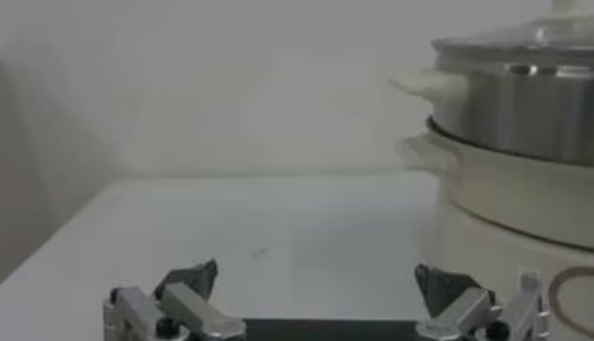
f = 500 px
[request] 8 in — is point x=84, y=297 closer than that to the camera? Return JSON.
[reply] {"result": false}
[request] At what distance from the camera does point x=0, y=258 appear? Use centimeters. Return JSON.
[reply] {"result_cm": 85.3}
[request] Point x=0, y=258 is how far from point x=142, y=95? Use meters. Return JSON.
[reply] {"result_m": 0.383}
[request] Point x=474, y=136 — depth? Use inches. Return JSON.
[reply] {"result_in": 14.6}
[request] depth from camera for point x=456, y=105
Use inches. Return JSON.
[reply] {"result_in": 15.1}
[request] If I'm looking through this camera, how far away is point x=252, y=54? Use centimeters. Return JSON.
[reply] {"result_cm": 75.4}
